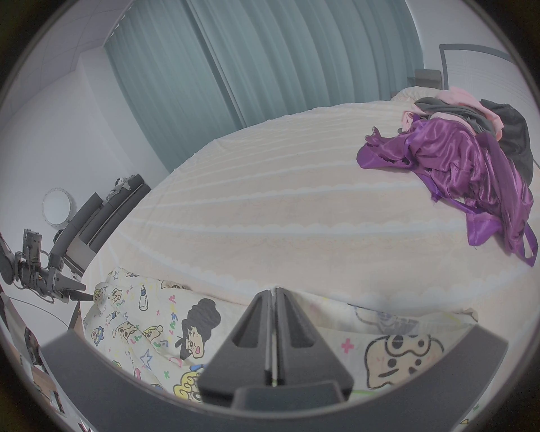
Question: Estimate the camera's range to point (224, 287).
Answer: 14.5 centimetres.

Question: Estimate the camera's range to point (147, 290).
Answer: 17.3 centimetres.

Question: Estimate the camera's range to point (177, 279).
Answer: 17.6 centimetres.

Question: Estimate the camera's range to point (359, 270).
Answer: 11.4 centimetres.

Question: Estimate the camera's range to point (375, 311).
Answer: 8.3 centimetres.

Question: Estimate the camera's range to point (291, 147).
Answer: 38.0 centimetres.

